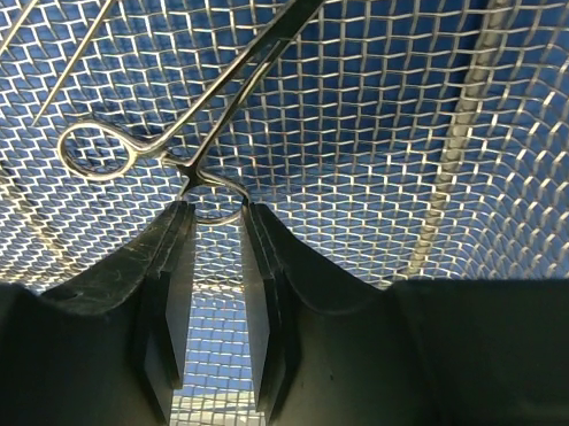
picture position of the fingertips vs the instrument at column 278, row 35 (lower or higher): Lower.
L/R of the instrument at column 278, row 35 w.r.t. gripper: Right.
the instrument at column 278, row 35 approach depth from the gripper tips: 0.8 centimeters.
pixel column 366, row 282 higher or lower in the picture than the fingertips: Lower.
